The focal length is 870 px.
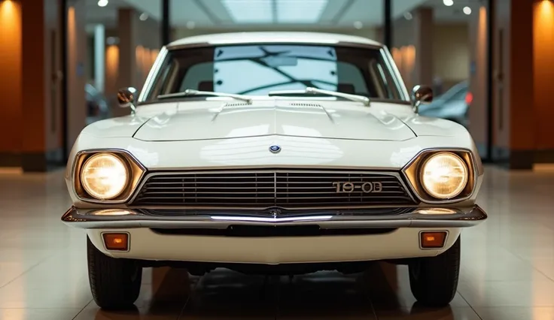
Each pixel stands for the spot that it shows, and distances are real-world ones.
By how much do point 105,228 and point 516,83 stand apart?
10.4m

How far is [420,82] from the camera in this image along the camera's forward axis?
21.1 m

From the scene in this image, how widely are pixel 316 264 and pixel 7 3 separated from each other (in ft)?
32.9

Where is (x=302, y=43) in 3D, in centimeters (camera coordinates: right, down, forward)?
(13, -59, 439)

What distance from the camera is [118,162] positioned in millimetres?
3104

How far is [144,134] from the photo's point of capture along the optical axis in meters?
3.28

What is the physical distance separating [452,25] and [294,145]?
25182 millimetres

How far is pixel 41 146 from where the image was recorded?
12094 mm

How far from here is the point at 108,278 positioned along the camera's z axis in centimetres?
338

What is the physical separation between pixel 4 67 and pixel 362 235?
33.1 ft

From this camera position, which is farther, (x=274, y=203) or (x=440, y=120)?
(x=440, y=120)

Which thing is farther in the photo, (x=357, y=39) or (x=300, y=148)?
(x=357, y=39)

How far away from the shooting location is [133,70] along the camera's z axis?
2141cm

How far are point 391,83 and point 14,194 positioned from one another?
5364 mm

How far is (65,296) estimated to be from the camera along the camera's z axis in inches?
151

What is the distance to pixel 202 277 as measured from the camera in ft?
14.0

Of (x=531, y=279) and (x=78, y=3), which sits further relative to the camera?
(x=78, y=3)

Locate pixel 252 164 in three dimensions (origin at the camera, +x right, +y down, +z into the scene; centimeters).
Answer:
(-9, 1, 302)

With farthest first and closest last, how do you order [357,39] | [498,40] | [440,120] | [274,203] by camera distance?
1. [498,40]
2. [357,39]
3. [440,120]
4. [274,203]

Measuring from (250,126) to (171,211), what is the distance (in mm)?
482

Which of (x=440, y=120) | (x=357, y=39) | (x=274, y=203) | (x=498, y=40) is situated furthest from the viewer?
(x=498, y=40)

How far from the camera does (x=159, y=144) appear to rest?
3158mm

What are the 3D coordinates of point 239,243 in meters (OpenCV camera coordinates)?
(-0.13, 0.29, 3.02)
